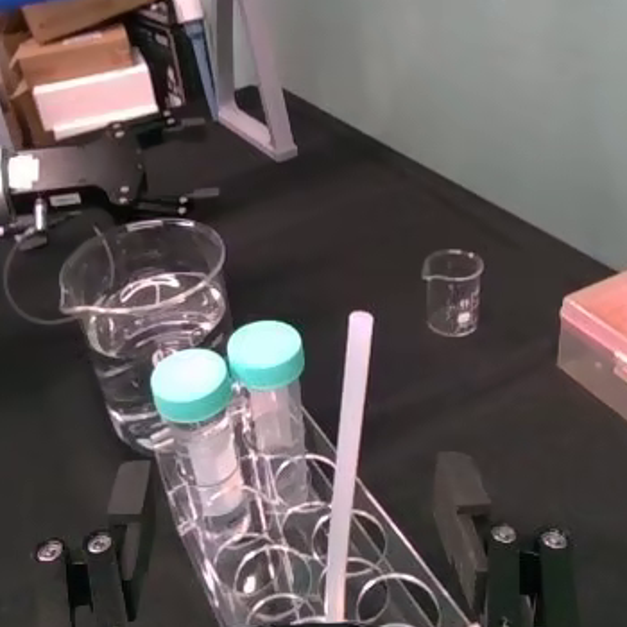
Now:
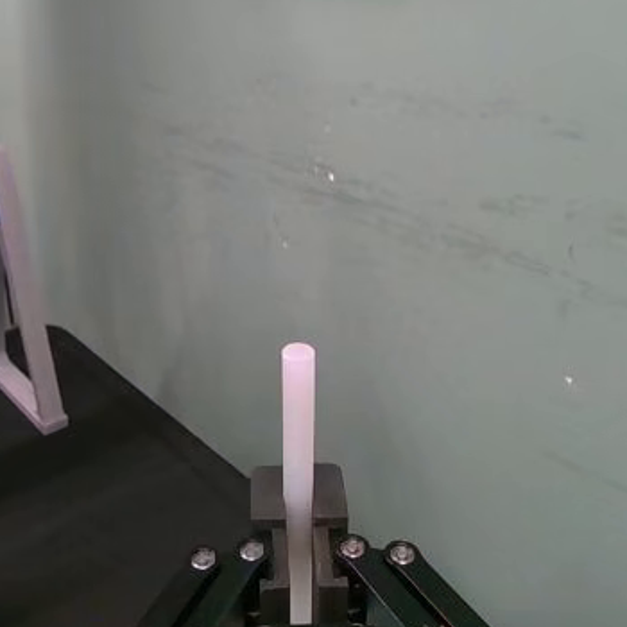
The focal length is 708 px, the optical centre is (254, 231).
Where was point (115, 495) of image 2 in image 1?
[347, 201]
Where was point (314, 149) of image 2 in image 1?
out of view
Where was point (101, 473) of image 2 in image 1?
[332, 187]
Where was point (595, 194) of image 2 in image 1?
out of view
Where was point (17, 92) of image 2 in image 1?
out of view
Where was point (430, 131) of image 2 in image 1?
out of view
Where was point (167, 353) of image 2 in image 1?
[373, 133]
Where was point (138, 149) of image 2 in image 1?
out of view
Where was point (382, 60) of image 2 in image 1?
out of view
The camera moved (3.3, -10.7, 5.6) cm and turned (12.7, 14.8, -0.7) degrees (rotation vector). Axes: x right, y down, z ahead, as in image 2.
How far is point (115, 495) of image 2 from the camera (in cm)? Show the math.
Same point in image 1: (347, 201)
Lens distortion: small
Without the rotation = (347, 201) rotated by (-12.7, -14.8, 0.7) degrees = (162, 360)
Shift in y = 360 − 495 = -135 px
Pixels from centre = 360 − 231 = 129 px
Depth = (focal length × move down − pixels from centre × move ahead) ÷ shift = (708 × (-10.7) − 129 × 5.6) ÷ (-135) = (-7575.6 − 722.4) ÷ (-135) = -8298 ÷ (-135) = 61.5 cm
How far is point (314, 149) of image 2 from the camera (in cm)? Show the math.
Same point in image 1: out of view, so can't triangulate
Depth ≈ 87.1 cm
